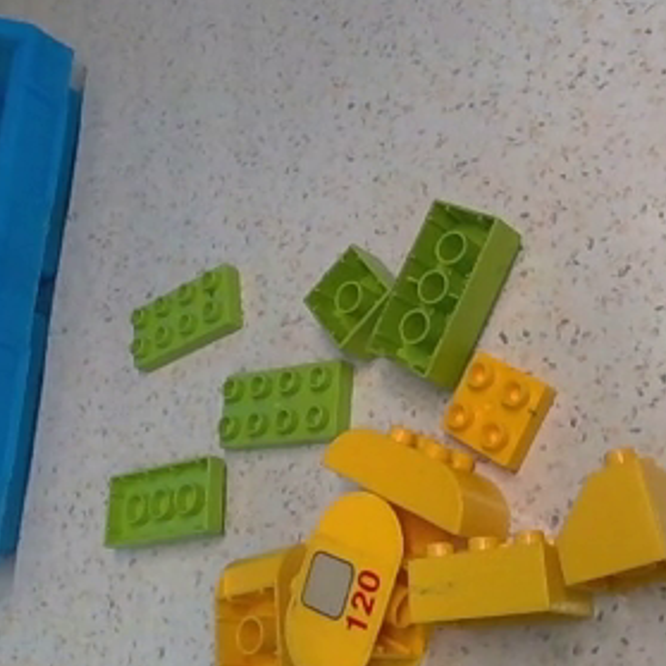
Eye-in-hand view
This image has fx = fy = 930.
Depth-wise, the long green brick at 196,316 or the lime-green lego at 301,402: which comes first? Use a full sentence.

From the camera's viewpoint, the closer of the long green brick at 196,316 and the lime-green lego at 301,402 is the lime-green lego.

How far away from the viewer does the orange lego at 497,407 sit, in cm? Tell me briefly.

The orange lego at 497,407 sits 32.2 cm from the camera.

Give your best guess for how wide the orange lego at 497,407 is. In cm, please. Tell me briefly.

The orange lego at 497,407 is roughly 3.2 cm across.

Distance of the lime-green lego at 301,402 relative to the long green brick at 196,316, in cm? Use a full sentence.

The Euclidean distance from the long green brick at 196,316 to the lime-green lego at 301,402 measures 8.4 cm.

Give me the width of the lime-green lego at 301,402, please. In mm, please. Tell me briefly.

The lime-green lego at 301,402 has a width of 31 mm.

